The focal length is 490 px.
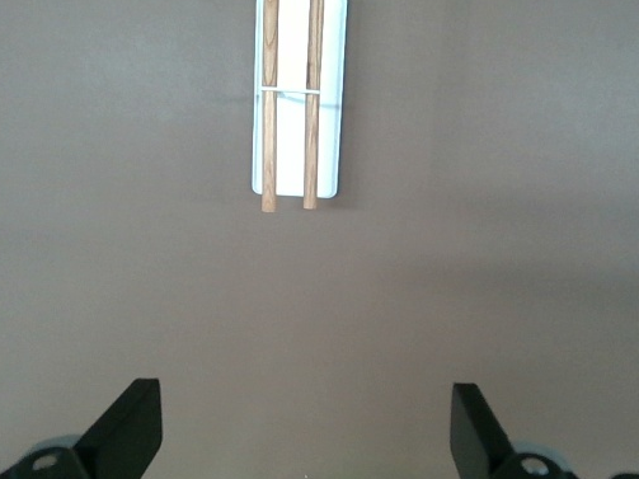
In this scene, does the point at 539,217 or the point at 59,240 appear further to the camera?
the point at 59,240

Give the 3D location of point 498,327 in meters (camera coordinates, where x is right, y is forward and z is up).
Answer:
(0.233, 0.634, -0.114)

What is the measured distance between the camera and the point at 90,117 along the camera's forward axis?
615 mm

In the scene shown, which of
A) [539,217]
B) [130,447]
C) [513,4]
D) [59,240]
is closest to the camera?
[130,447]

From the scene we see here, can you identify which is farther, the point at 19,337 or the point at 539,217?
the point at 19,337

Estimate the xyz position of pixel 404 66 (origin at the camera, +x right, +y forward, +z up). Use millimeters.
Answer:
(101, 576, 205)

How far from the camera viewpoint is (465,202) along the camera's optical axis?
604mm

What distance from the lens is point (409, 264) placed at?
62.5cm

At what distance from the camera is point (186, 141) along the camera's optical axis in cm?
61.3

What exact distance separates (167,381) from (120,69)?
1.351ft

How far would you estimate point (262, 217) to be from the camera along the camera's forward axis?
0.627 m

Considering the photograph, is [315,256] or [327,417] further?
[327,417]

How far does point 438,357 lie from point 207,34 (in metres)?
0.499

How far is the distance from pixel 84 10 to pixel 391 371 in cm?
59.2

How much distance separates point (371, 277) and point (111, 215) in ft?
1.128

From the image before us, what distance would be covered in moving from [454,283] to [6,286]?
591mm

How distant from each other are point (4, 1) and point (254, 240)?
1.356 ft

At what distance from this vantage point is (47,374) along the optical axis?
69.4 centimetres

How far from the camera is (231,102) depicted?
59.9 centimetres

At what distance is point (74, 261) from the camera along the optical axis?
0.656 metres

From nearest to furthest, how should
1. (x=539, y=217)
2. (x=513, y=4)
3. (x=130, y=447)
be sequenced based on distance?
(x=130, y=447) < (x=513, y=4) < (x=539, y=217)

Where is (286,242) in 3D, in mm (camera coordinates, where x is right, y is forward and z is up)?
(-42, 631, -3)

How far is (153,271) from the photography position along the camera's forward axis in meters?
0.652
